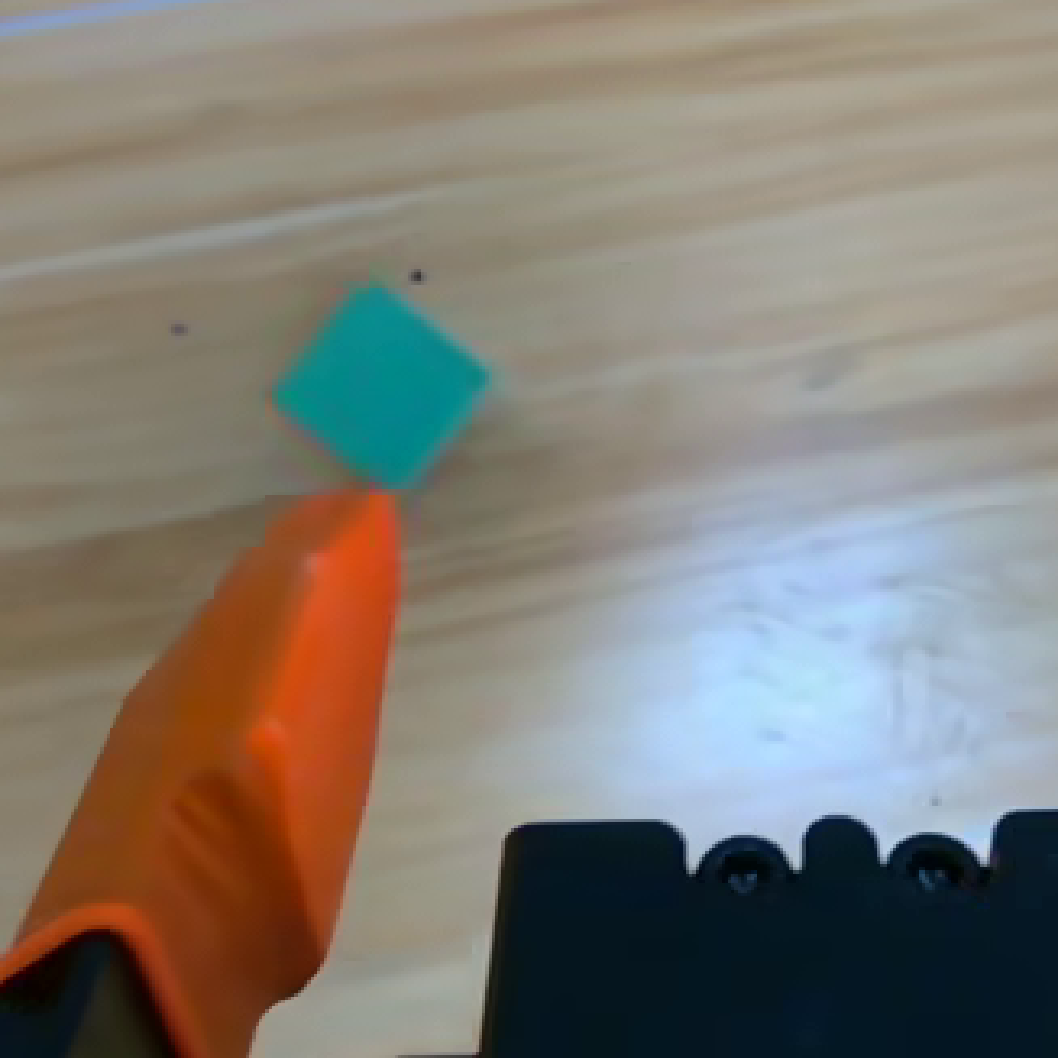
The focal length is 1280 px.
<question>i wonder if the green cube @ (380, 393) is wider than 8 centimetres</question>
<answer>No.</answer>
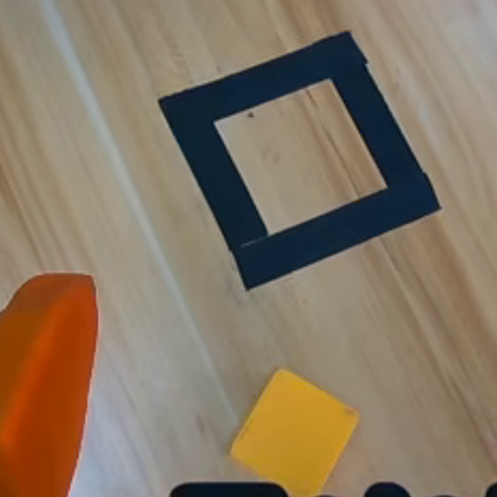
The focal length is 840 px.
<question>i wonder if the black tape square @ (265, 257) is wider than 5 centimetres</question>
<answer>Yes.</answer>
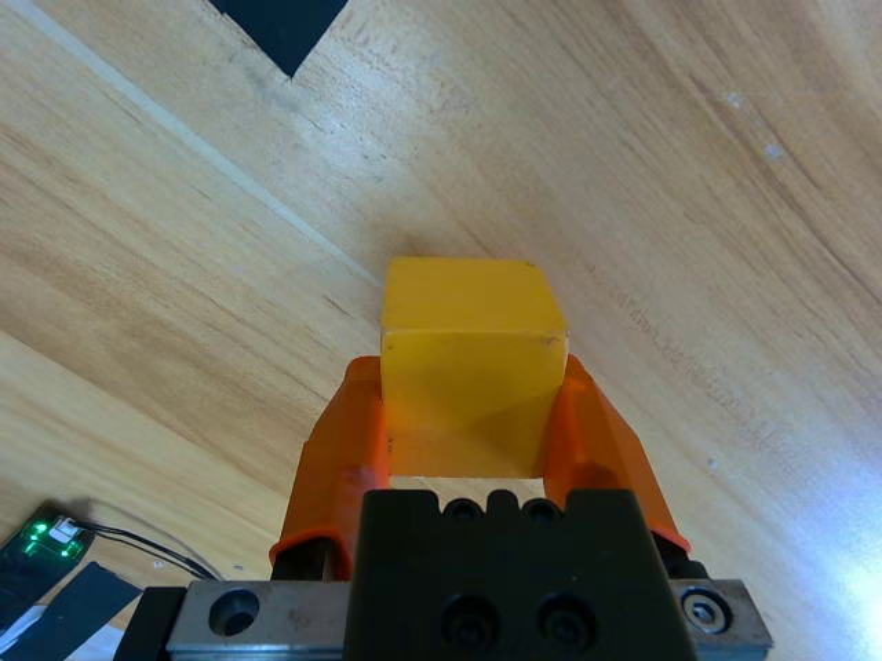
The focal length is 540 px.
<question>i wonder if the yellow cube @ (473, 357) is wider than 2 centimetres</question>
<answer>Yes.</answer>
